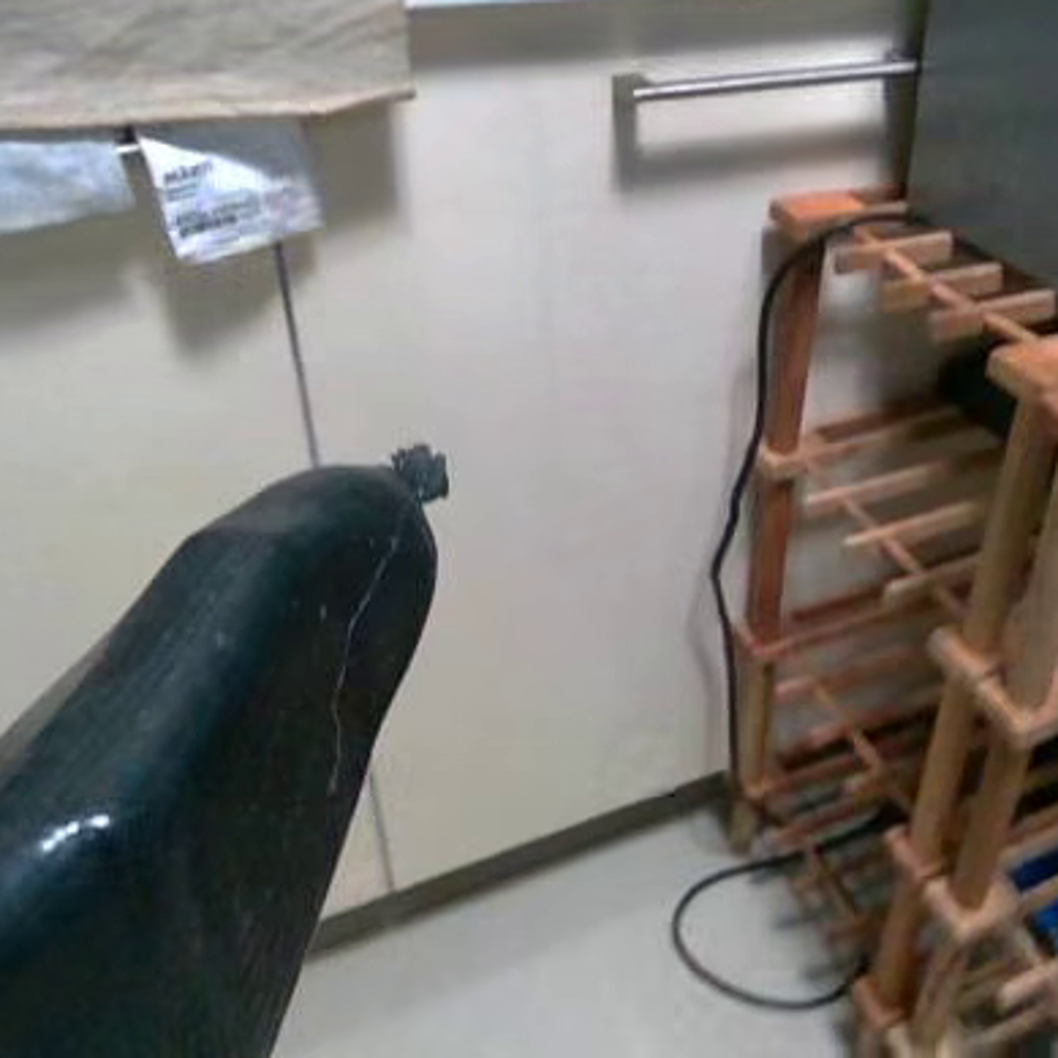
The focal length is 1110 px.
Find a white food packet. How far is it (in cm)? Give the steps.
Pixel: (235, 189)
Edges: (161, 198), (309, 161)
Span in pixels = sqrt((309 - 161)^2 + (198 - 161)^2) = 153 px
True span ≈ 6.3 cm
Depth = focal length * true span / span in pixels = 1110 * 6.3 / 153 = 45.7 cm
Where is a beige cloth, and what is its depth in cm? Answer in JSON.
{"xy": [134, 4], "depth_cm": 44.1}
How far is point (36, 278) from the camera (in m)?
0.47
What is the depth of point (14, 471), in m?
0.52
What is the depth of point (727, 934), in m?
0.98
